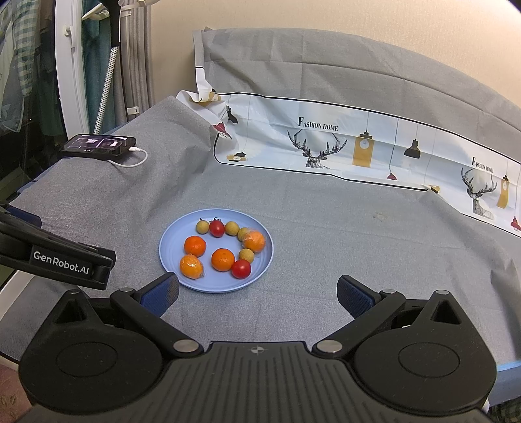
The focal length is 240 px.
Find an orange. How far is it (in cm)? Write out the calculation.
Pixel: (223, 257)
Edge pixels: (216, 270), (228, 249)
Size in the image = √((228 − 216)² + (270 − 249)²) = 24 px
Physical size ≈ 3.8 cm
Depth = focal length × physical size ÷ size in the image = 240 × 3.8 ÷ 24 = 38.0 cm
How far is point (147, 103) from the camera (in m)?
0.97
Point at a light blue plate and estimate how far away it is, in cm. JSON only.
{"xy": [214, 281], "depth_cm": 37.5}
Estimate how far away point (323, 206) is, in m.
0.56
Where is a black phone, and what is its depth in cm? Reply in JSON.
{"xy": [104, 147], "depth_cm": 37.2}
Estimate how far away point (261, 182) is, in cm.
62.6
